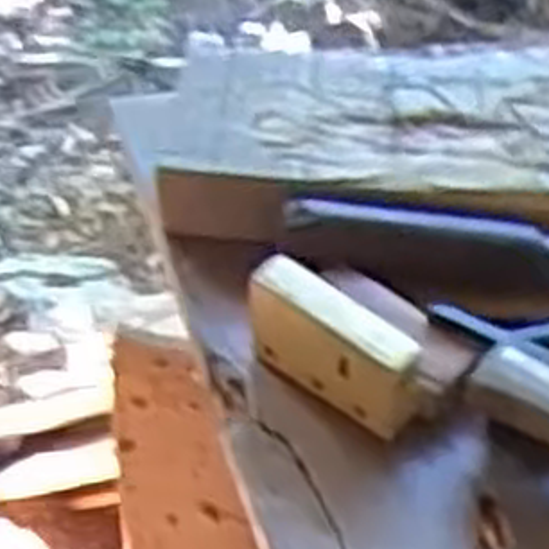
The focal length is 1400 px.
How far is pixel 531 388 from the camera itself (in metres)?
0.553

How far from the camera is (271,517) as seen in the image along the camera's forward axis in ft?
1.843

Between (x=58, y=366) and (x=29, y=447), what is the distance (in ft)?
1.170

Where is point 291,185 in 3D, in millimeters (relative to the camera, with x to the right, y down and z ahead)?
(8, -42, 661)

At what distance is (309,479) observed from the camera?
572mm

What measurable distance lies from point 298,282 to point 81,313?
2.330 m

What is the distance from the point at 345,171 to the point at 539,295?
10.9cm

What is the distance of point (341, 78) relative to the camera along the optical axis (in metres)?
0.716

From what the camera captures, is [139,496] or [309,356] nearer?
[309,356]

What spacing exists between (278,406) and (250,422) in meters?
0.015

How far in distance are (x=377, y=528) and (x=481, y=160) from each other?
0.203 metres

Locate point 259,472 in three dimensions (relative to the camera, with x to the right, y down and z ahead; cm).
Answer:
(-0.6, 8.2, 57.9)

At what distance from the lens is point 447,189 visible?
654 mm

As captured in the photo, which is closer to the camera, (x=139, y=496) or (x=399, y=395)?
(x=399, y=395)

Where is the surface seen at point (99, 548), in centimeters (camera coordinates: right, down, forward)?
(-19.9, 31.3, 162.3)

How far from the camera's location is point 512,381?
0.555 meters

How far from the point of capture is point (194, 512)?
1.246 metres

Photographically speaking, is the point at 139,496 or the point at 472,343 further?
the point at 139,496

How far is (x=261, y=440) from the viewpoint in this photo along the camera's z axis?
58.7 cm

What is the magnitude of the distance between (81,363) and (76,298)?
799mm

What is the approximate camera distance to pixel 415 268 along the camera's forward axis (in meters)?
0.635
